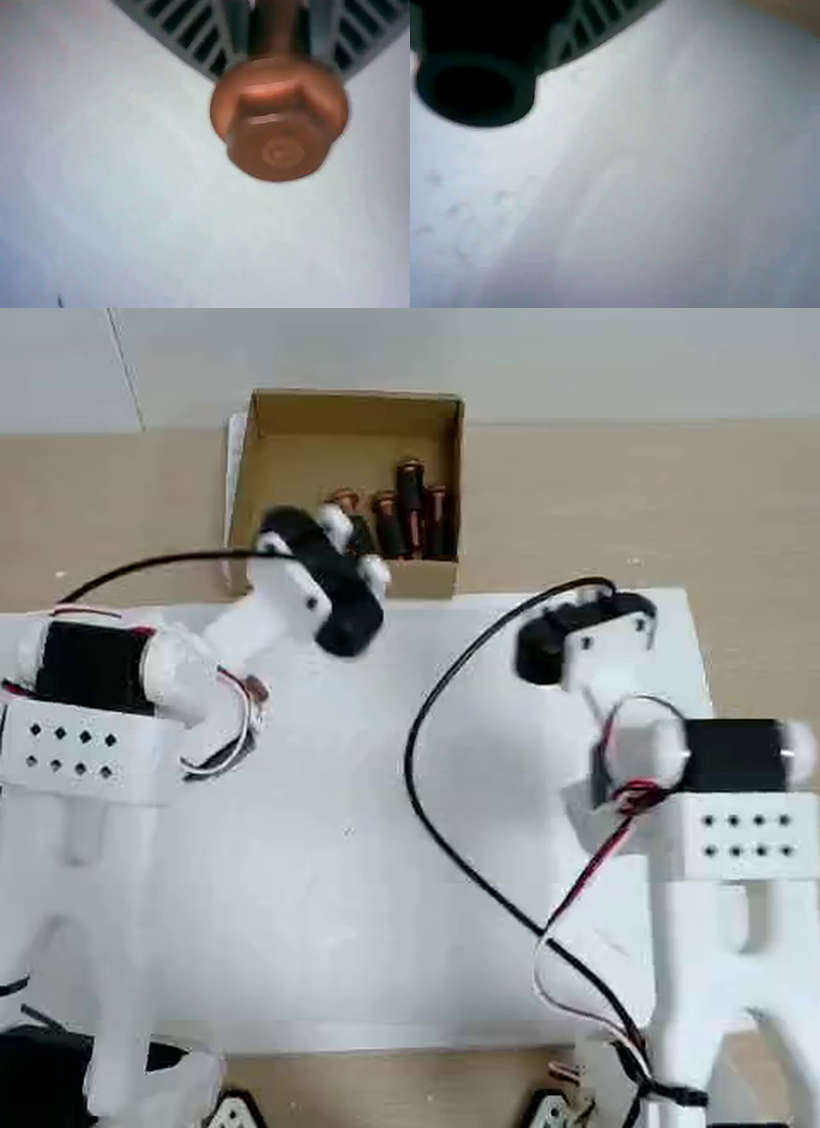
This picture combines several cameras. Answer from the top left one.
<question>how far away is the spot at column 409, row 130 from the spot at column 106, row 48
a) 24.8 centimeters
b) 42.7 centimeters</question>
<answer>a</answer>
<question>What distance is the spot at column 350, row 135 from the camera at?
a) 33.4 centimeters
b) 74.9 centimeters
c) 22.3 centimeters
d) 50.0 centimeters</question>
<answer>c</answer>
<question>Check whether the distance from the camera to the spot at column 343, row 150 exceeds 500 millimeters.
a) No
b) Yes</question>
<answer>a</answer>
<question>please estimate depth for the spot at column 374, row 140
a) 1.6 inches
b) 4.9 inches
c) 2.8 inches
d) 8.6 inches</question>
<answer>d</answer>
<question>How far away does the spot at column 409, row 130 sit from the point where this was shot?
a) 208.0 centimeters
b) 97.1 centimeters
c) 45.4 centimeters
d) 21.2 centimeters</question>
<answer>d</answer>
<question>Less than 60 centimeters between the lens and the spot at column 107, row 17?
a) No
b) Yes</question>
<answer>b</answer>
